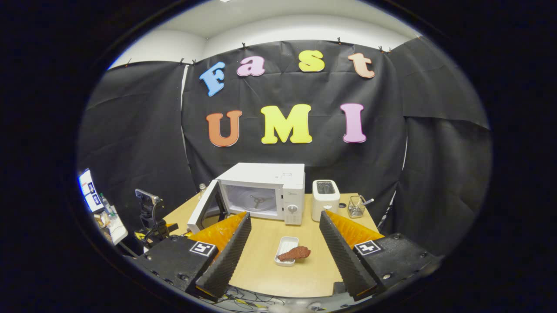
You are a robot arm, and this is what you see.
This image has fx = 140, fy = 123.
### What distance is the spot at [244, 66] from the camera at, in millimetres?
835 millimetres

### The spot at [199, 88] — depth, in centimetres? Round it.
89 centimetres

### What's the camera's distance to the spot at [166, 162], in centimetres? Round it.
82 centimetres

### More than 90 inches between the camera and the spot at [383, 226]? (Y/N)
N

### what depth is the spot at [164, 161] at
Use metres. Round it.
0.80 metres

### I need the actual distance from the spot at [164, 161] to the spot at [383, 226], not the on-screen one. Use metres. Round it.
2.05 metres

